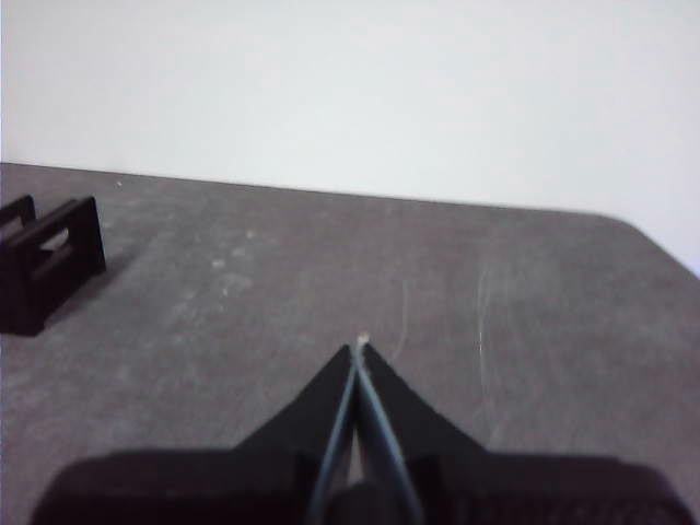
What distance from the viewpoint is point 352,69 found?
2.249ft

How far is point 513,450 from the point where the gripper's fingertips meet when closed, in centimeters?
24.3

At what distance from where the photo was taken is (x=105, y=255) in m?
0.520

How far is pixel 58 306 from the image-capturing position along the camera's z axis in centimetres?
42.6

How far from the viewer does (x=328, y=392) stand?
0.100 m

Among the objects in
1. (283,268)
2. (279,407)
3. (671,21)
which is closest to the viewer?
(279,407)

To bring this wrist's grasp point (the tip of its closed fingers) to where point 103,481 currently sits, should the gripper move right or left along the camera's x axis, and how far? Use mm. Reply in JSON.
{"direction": "left", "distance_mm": 27}

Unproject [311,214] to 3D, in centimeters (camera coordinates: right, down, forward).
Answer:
(-6.6, -6.3, 67.8)

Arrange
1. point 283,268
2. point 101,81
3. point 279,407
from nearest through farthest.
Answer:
point 279,407
point 283,268
point 101,81

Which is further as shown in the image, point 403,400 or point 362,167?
point 362,167

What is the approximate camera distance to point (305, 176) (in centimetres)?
75.4

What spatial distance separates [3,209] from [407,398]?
46.9cm

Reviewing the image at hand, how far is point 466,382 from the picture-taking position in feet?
1.268

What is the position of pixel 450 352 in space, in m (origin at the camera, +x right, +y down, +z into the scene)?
(0.077, 0.078, 0.419)

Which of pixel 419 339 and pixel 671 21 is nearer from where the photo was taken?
pixel 419 339

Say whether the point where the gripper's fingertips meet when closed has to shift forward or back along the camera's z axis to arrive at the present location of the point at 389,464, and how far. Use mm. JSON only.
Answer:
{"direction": "back", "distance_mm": 50}

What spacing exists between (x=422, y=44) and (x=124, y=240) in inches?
17.93

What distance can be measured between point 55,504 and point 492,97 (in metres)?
0.727

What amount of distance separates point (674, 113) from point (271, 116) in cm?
57.0

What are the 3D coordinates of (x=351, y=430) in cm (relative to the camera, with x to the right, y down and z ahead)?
(-0.2, 4.0, 11.6)

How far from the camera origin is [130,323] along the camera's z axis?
418 mm

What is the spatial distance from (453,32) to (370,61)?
0.382 feet

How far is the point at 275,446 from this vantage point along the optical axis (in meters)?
0.080

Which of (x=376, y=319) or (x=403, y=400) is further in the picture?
(x=376, y=319)

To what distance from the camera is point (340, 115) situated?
2.338 ft

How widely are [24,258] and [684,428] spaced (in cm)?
50.2

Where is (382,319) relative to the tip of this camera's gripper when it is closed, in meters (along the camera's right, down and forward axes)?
(0.022, 0.029, 0.322)
